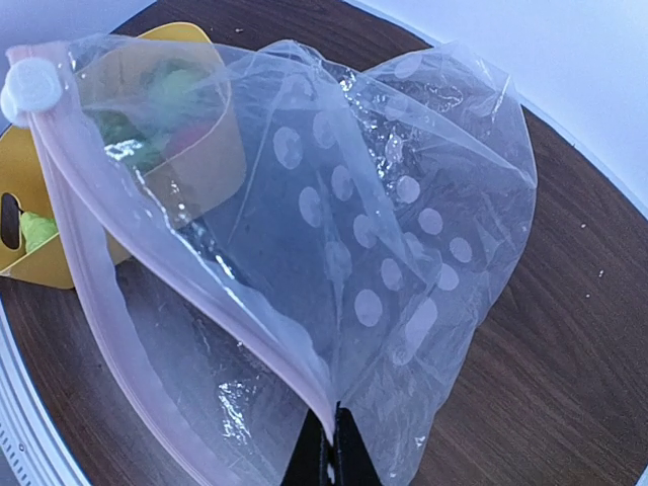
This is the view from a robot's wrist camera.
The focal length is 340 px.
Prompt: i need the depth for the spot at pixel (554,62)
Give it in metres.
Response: 0.323 m

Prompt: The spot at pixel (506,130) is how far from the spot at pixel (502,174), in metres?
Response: 0.068 m

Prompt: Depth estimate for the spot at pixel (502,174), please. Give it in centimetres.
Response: 35.5 cm

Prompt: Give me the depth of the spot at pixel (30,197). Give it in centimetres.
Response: 32.7 cm

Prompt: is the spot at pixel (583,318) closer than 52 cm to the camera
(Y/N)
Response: Y

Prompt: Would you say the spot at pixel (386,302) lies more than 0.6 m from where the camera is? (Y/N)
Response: N

